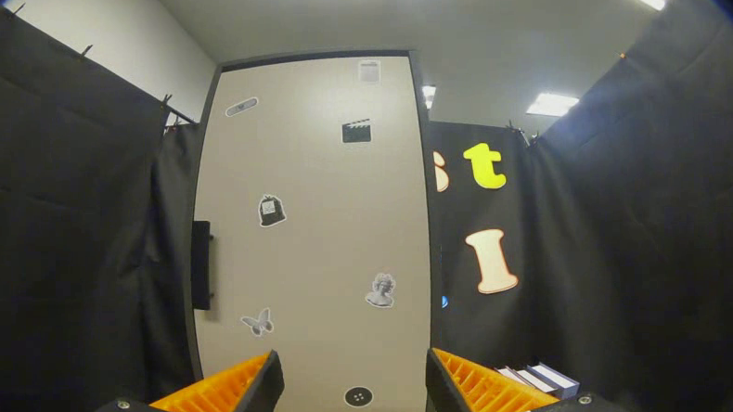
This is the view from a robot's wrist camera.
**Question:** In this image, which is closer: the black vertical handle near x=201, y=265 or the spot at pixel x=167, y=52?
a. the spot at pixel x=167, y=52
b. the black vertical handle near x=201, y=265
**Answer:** b

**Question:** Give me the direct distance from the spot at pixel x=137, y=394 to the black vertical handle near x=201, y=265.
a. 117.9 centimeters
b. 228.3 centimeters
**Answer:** a

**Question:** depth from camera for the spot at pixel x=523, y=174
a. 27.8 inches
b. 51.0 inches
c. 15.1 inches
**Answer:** b

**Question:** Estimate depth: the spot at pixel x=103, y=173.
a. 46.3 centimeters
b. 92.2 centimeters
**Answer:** b

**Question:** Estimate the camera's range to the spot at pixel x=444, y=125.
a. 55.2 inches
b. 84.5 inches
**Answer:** a

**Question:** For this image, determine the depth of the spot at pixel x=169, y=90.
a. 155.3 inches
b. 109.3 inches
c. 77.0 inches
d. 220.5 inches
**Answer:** c

